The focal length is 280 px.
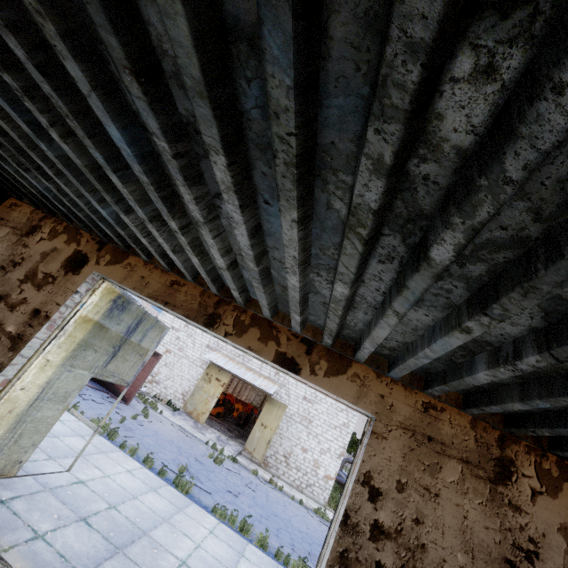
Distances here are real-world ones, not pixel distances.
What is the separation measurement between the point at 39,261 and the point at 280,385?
19.1 meters

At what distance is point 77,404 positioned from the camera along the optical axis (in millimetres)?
11633

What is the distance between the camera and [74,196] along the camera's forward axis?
4.21 metres

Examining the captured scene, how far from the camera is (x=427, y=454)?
3.78 m

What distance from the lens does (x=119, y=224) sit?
4430 mm

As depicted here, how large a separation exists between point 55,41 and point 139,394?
2078 centimetres

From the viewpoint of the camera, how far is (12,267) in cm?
558

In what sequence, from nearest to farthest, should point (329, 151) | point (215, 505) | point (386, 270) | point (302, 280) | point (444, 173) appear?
point (444, 173) → point (329, 151) → point (386, 270) → point (302, 280) → point (215, 505)

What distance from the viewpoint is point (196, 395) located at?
72.0 ft

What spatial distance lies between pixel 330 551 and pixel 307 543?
9.92 m

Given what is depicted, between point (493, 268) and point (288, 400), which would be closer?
point (493, 268)

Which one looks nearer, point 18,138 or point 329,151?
point 329,151

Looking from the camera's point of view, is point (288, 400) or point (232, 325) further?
point (288, 400)

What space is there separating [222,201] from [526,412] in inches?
167

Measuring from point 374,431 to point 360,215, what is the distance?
3390 millimetres

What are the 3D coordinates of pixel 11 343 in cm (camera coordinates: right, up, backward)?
(-466, -102, -485)

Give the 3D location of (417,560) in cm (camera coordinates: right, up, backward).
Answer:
(156, -322, -331)

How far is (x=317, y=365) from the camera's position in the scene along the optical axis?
4387 mm

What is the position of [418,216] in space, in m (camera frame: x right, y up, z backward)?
(0.83, 0.42, -1.76)

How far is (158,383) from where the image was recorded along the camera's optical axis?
2278 cm

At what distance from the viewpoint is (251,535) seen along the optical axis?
29.0 feet

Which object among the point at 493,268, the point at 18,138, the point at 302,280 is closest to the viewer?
the point at 493,268

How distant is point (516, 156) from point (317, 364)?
3744 millimetres
